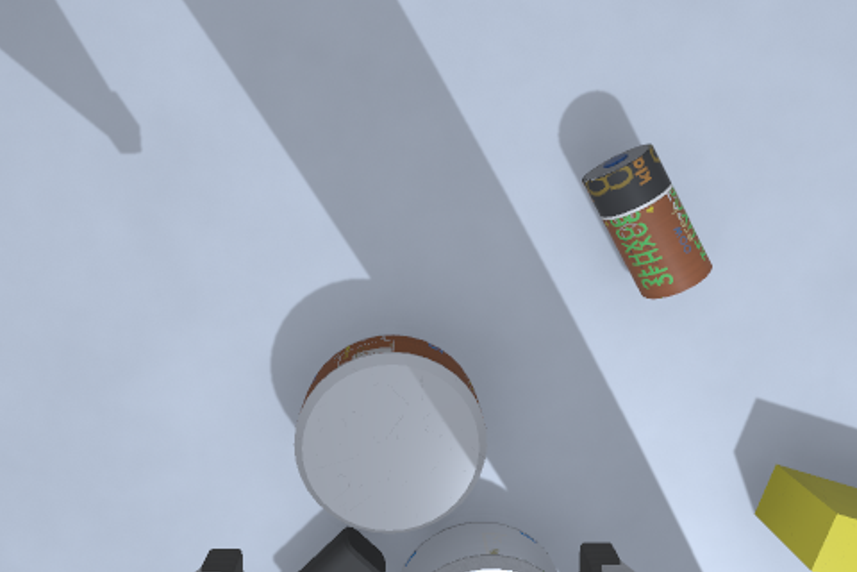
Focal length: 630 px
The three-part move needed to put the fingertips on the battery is 10.0 cm to the right, 8.3 cm up and 10.3 cm forward.
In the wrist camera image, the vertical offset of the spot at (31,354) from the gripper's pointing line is 1.9 cm up.
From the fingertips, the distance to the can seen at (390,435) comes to 9.8 cm.
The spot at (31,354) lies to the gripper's left.
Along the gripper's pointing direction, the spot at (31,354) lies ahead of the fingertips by 12.8 cm.
